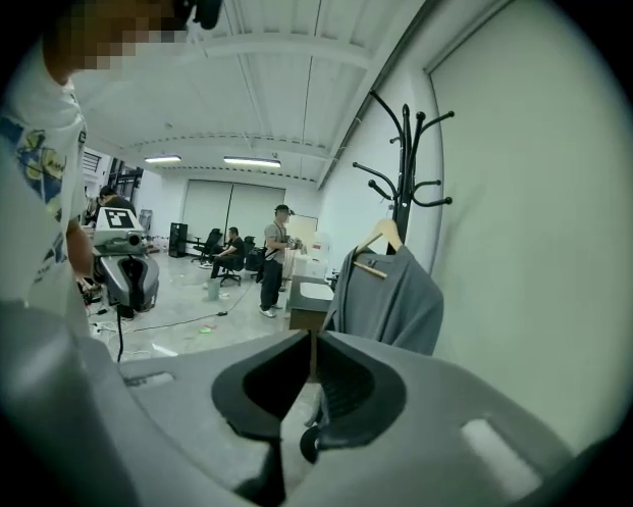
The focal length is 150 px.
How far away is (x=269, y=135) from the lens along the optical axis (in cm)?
220.6

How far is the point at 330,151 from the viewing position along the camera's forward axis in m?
2.419

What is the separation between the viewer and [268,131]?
2.093 meters

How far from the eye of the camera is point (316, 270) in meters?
2.182

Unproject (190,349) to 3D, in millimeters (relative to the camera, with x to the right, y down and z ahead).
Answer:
(-1168, 898, 1049)

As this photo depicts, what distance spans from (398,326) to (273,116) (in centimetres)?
269.5

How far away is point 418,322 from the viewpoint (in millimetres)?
215

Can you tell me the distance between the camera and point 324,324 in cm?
60.2

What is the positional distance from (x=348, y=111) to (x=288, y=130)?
1.106 meters

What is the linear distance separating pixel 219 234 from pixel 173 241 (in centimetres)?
142.9

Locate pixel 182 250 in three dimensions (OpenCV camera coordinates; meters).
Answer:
(-3.800, -0.076, 3.560)

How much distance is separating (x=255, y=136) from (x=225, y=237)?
2.679 metres

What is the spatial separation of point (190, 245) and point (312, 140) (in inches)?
164.26

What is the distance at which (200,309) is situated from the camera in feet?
5.602

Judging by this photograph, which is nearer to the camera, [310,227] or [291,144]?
[291,144]

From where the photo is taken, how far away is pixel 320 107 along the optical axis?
1.505 metres

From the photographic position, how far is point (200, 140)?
214.5 cm

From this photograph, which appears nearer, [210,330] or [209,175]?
[210,330]

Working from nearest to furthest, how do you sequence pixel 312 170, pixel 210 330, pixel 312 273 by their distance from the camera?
pixel 210 330, pixel 312 273, pixel 312 170

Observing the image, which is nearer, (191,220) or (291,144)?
(291,144)

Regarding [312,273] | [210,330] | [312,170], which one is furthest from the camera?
[312,170]

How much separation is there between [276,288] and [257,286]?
1.068 m

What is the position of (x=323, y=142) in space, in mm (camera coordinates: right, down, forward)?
(128, -1910, 2301)
